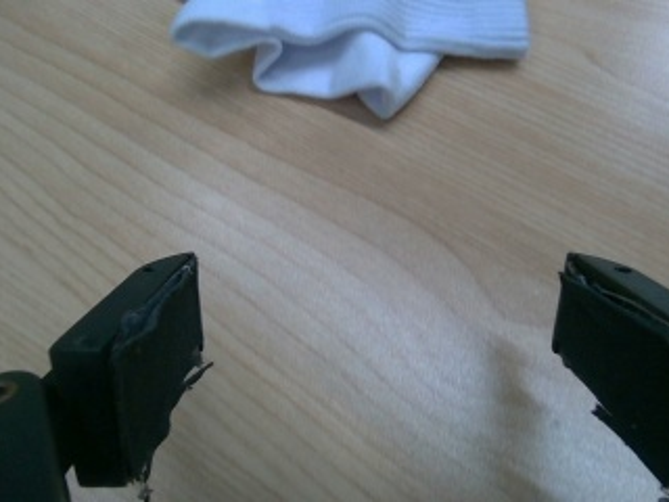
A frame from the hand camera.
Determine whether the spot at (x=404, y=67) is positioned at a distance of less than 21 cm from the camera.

Yes

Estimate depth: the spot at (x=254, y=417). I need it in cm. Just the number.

12.5

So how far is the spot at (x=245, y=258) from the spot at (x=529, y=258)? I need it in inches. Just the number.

3.5

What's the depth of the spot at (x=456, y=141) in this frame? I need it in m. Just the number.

0.158

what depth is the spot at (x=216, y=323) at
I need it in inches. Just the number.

5.4

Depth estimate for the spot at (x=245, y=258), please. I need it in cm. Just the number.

14.6

